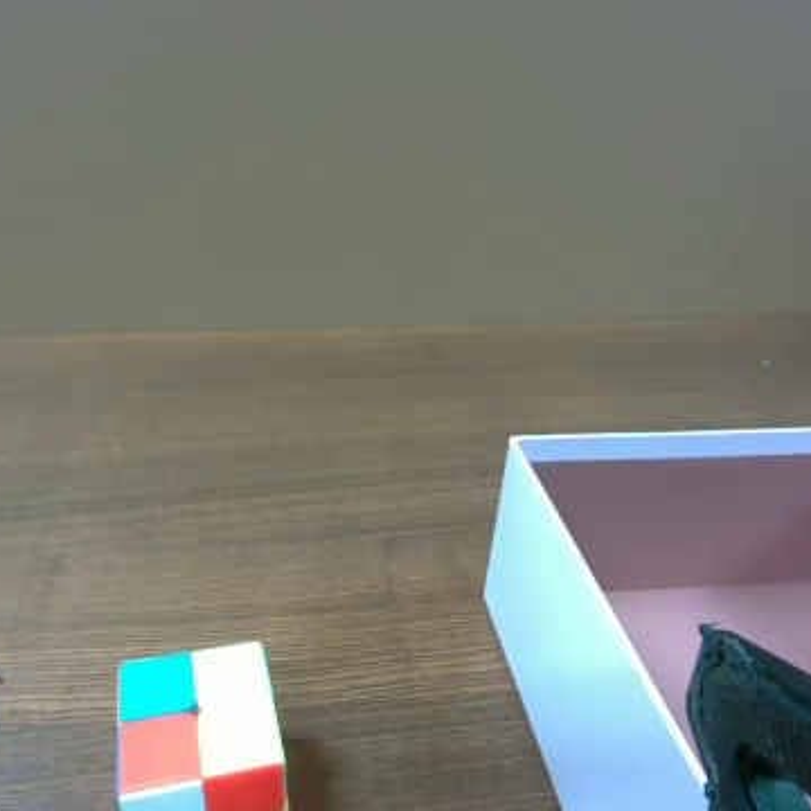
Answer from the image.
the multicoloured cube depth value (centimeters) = 22.4
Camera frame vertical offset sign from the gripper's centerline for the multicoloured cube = down
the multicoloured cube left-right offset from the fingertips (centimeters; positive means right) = -4.4
